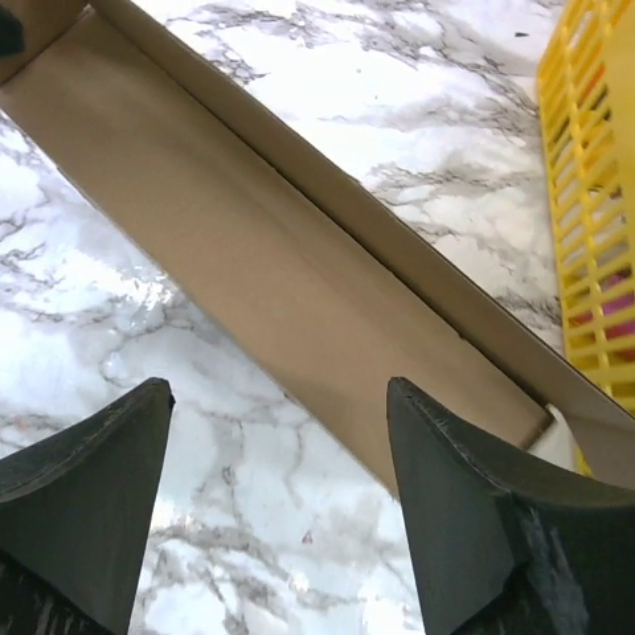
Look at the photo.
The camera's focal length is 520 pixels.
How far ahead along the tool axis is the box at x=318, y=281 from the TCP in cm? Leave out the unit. 6.6
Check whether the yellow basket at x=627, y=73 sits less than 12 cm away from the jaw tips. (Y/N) N.
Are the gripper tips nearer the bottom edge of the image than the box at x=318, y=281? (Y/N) Y.
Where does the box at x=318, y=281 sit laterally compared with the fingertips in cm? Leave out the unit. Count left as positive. -1.5
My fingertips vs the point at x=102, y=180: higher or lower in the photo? Lower.
